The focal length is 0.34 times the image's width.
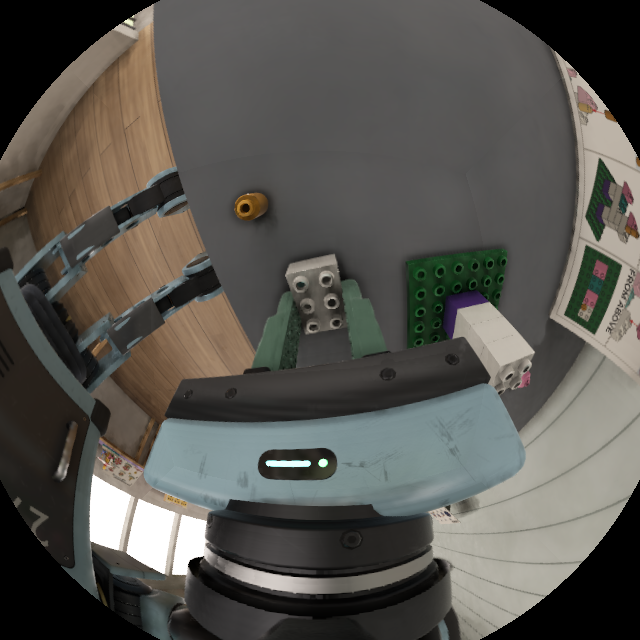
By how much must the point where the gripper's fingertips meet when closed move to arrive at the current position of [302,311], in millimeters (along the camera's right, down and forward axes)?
(-12, 10, -14)

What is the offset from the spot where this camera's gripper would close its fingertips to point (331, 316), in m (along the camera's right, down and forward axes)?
(0.007, 0.013, -0.008)

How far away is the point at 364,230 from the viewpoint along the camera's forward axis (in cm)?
13.0

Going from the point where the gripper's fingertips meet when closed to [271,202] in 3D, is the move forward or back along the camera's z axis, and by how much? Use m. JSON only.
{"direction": "back", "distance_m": 0.032}

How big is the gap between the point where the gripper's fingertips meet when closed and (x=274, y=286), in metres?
0.035

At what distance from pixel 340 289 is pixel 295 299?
1.16 inches

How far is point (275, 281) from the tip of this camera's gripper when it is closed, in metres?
0.035

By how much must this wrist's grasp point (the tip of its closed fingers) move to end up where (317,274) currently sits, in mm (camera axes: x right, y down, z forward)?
(-2, -12, -24)

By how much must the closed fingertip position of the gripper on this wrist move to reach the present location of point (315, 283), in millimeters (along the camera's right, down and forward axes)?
(-4, -7, -21)

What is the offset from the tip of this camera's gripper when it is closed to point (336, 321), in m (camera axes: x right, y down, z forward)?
(0.011, 0.017, -0.005)

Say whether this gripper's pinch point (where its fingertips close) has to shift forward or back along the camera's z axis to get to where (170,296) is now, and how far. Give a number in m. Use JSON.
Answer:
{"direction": "forward", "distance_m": 0.232}

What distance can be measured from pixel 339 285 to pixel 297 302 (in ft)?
0.097

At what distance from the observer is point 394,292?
0.513ft

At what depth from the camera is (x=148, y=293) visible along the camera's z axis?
978 millimetres

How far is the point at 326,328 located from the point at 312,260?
1.89 inches

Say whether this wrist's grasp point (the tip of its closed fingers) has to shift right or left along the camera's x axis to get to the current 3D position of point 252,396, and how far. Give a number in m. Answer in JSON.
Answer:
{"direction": "left", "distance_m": 0.022}

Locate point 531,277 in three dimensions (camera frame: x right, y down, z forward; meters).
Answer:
(0.213, -0.043, 0.139)

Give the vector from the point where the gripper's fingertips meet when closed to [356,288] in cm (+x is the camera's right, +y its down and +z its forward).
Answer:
(2.2, -0.4, -2.2)

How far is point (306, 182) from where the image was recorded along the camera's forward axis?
0.113m

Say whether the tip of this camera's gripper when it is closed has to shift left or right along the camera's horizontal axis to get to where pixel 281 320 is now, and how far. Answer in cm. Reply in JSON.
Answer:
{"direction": "left", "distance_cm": 2.2}
